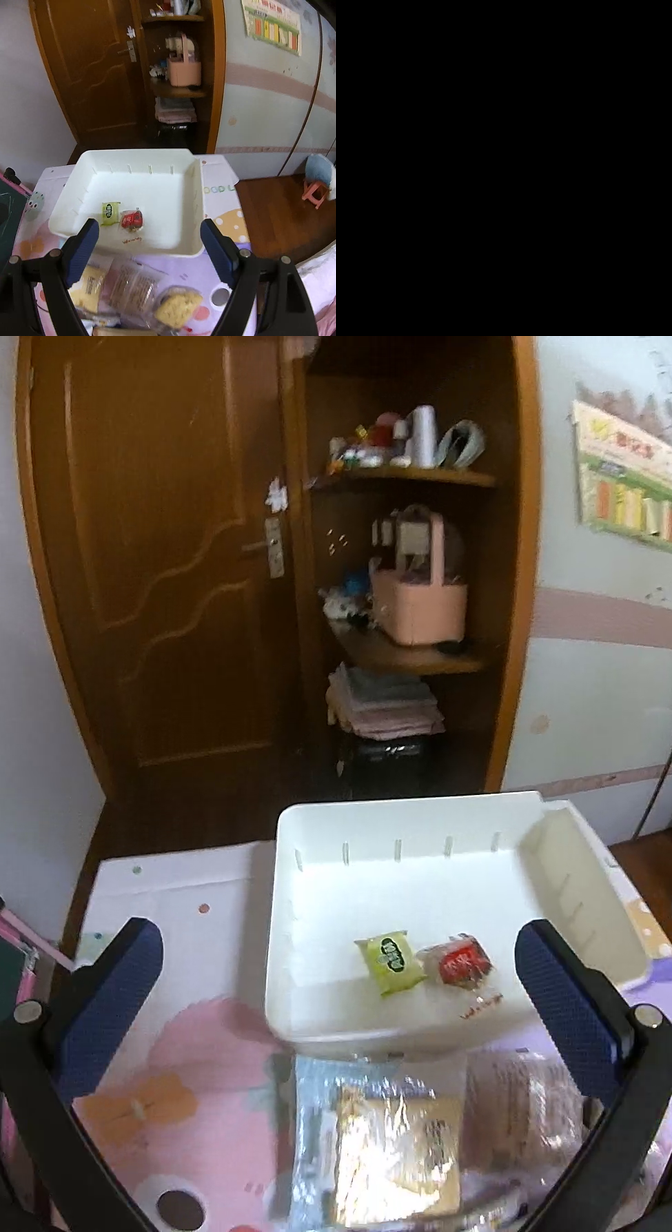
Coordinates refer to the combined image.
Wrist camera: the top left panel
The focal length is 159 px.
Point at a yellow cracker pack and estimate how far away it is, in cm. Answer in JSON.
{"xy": [178, 308], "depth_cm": 20.2}
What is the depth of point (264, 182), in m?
1.126
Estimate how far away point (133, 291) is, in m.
0.227
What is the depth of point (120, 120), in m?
1.485
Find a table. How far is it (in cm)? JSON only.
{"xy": [221, 185], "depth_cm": 39.5}
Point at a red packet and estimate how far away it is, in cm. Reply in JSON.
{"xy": [132, 219], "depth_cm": 33.3}
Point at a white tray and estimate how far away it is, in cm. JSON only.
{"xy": [182, 247], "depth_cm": 30.7}
